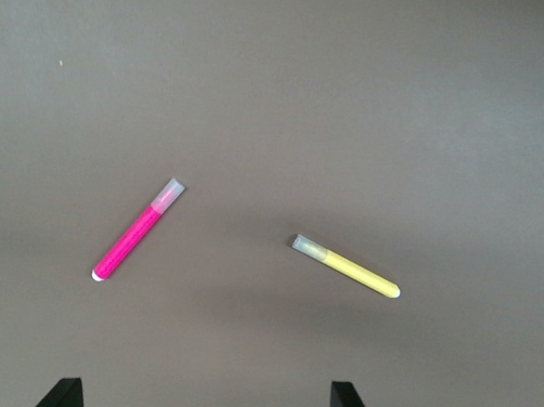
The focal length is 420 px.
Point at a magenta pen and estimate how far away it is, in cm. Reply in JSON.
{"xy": [169, 193], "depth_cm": 41.2}
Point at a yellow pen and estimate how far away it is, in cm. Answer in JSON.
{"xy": [302, 244], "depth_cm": 44.1}
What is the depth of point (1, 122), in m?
0.393
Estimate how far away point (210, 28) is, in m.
0.387
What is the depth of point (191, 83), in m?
0.398
